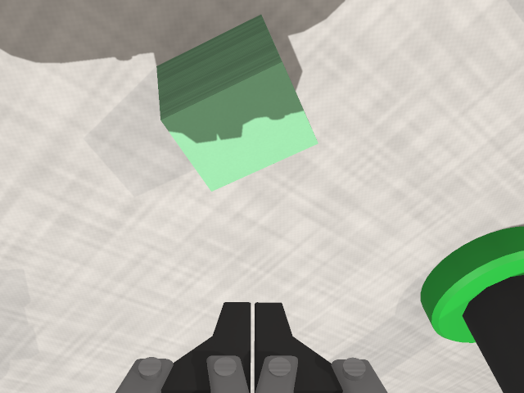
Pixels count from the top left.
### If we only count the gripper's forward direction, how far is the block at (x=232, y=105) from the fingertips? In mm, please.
65 millimeters

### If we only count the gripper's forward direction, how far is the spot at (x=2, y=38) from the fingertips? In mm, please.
85 millimeters

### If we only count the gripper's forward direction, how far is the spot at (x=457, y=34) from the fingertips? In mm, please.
115 millimeters

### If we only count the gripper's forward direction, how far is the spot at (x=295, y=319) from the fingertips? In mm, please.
132 millimeters

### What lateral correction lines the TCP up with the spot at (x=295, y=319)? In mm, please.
right: 24 millimeters

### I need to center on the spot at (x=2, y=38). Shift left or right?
left

